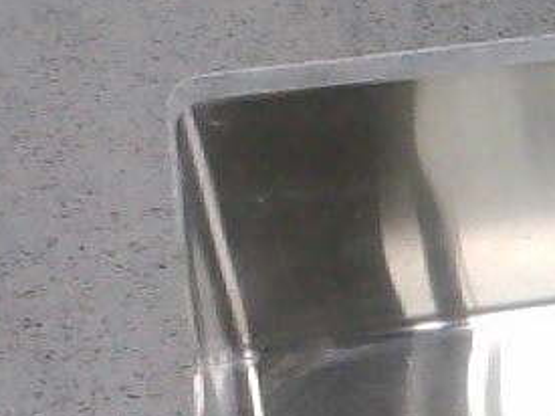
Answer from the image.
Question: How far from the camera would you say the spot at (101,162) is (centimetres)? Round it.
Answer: 43cm

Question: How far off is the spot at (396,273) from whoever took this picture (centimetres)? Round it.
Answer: 56cm

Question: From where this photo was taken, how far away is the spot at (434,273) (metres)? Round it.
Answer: 0.56m

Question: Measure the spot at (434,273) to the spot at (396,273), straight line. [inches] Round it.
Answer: 1in

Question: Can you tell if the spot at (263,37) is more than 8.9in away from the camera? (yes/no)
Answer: yes

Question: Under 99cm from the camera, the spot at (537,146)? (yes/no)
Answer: yes

